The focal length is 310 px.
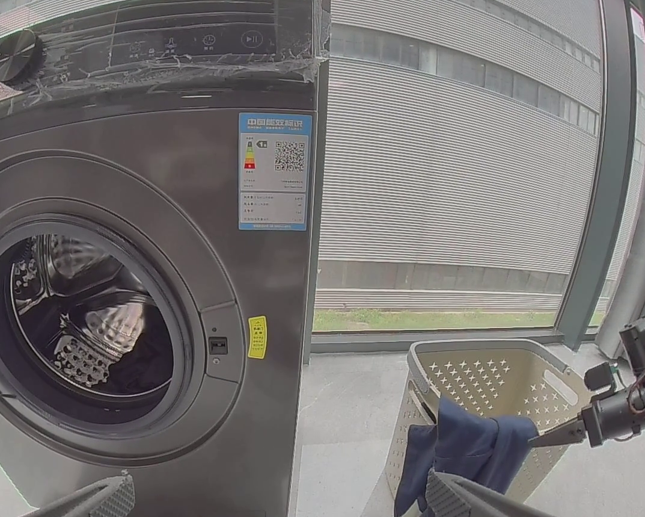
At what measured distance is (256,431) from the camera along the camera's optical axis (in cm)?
37.3

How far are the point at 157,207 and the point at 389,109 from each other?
0.98 m

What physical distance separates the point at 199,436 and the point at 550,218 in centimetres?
164.9

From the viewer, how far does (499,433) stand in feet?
1.23

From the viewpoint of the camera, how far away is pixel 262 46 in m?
0.25

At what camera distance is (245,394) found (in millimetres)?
353

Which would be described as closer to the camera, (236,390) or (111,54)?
(111,54)

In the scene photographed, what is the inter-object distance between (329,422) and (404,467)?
0.40 meters

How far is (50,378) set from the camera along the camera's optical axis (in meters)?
0.36

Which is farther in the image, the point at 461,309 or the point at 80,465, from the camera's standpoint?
the point at 461,309

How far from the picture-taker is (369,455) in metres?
0.71

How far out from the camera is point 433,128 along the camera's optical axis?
110.7cm

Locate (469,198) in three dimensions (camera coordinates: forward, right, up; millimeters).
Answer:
(1218, 580, 250)

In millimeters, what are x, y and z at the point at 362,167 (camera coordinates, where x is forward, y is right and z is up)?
(1094, 139, 315)

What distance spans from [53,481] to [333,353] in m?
1.00

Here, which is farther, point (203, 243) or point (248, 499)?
point (248, 499)

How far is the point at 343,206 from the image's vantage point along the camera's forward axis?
1.12 metres

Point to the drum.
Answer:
[82, 325]
